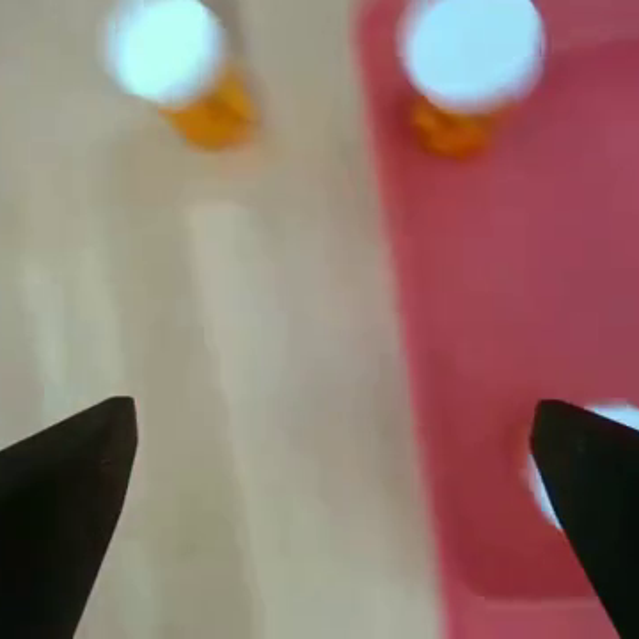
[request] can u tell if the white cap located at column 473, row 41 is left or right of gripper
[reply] Right
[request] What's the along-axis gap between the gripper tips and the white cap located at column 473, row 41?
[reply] Roughly 125 millimetres
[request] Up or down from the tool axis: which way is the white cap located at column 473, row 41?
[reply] Up
